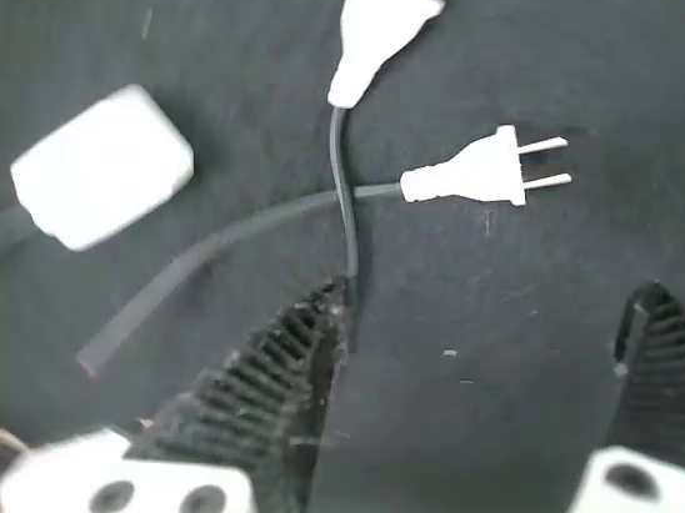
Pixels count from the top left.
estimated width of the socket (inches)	1.5
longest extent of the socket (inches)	2.1
